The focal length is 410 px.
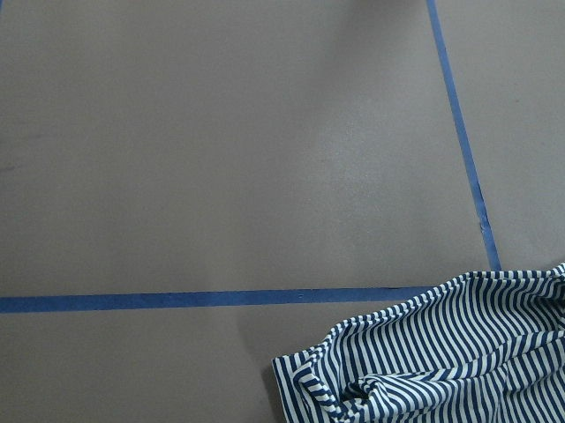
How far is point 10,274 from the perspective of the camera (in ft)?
0.86

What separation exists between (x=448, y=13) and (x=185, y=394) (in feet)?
1.43

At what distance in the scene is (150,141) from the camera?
0.31m

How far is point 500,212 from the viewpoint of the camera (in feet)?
1.17

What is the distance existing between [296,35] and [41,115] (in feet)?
0.74

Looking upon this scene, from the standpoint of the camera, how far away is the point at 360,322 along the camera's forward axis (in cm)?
28.8

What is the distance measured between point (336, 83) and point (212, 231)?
178 mm

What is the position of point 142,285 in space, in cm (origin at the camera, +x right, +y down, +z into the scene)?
(-9.4, 4.8, 27.5)

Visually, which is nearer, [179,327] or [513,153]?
[179,327]

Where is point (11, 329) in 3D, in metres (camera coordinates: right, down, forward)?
(-0.167, 0.071, 0.251)

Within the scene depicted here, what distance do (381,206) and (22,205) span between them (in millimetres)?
263

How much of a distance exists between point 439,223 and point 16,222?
31.5 centimetres

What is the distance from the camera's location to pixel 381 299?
308 mm

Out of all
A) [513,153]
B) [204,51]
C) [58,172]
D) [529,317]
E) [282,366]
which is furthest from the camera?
[513,153]

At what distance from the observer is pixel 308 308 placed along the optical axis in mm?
293

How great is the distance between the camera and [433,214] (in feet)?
1.12

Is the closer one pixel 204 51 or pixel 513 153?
pixel 204 51

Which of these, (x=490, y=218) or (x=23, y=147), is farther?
(x=490, y=218)

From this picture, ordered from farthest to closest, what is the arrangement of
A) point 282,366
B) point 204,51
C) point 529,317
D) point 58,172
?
1. point 204,51
2. point 529,317
3. point 58,172
4. point 282,366

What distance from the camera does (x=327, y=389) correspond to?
0.864 ft

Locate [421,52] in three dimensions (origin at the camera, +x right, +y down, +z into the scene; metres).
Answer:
(0.136, -0.159, 0.403)

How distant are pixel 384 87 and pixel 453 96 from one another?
0.233 feet

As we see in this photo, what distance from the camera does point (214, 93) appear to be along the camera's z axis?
338 mm
